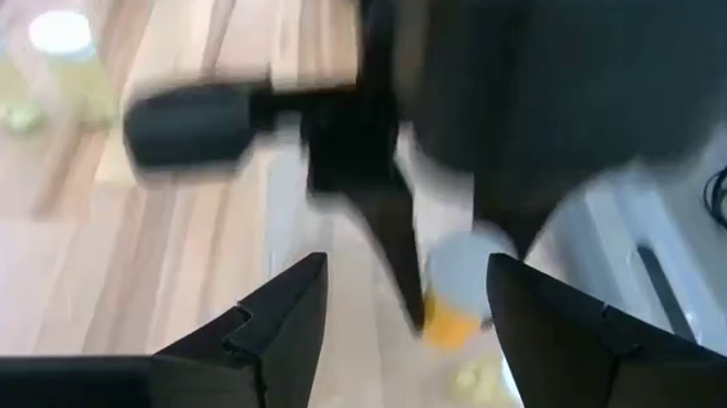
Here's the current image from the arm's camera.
**In this image, which is closer: the spot at pixel [632, 190] or the spot at pixel [504, 100]?**
The spot at pixel [504, 100], by the look of it.

**In this image, which is closer: the spot at pixel [19, 253] or the spot at pixel [207, 103]?**
The spot at pixel [207, 103], by the look of it.

**In this image, which is closer: the spot at pixel [171, 325] or the spot at pixel [350, 272]?**
The spot at pixel [171, 325], by the look of it.

**Looking at this photo, what's the depth of the spot at pixel [86, 154]?**
Looks like 0.249 m.

**Could you work out the distance between the spot at pixel [171, 325] and the spot at pixel [207, 103]?**
That's roughly 0.146 m.

**Work out how far the spot at pixel [632, 190] is from the spot at pixel [86, 154].**
It comes to 0.309 m.

